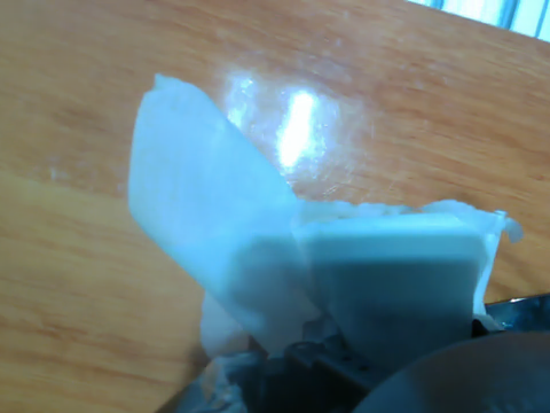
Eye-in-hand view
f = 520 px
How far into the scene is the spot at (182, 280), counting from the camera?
I'd say 32.2 centimeters.
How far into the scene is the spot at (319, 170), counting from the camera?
I'd say 31.9 centimeters.
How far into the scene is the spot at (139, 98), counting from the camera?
I'd say 31.9 centimeters.
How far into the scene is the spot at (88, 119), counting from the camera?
I'd say 32.0 centimeters.
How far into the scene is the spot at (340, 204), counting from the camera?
I'd say 31.9 centimeters.
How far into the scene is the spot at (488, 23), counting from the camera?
I'd say 31.6 centimeters.
